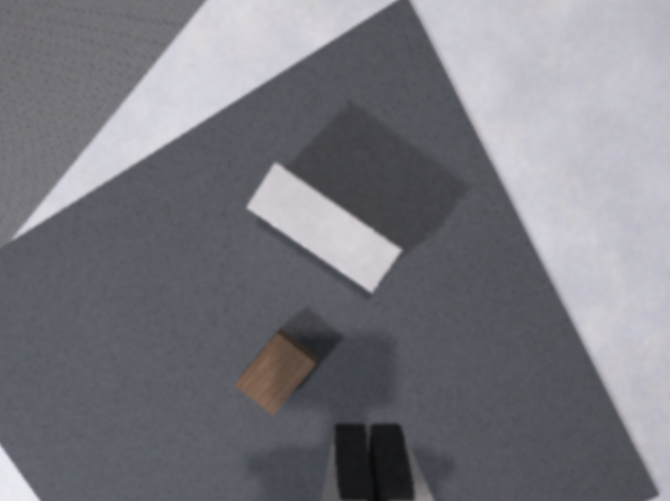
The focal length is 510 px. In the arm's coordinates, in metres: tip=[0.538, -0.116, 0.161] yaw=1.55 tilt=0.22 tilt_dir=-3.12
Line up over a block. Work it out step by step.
Block: at (323, 227)
Spot straight below the gripper: (344, 301)
Error right in the picture ~ -0.014 m
Error up in the picture ~ 0.055 m
Picture right, in the arm's axes = (cos(yaw), sin(yaw)) = (cos(1.55), sin(1.55)) = (0.021, 1.000)
Picture up, in the arm's axes = (-sin(yaw), cos(yaw)) = (-1.000, 0.021)
Move = error right * picture right + error up * picture up = -0.014 * (0.021, 1.000) + 0.055 * (-1.000, 0.021) = (-0.055, -0.013) m
Goal = tip + move = (0.538, -0.116) + (-0.055, -0.013) = (0.483, -0.129) m
Distance to move = sqrt((-0.055)**2 + (-0.013)**2) = 0.057 m
Already lined up (within 0.02 m)? 0.057 >= 0.02, so no
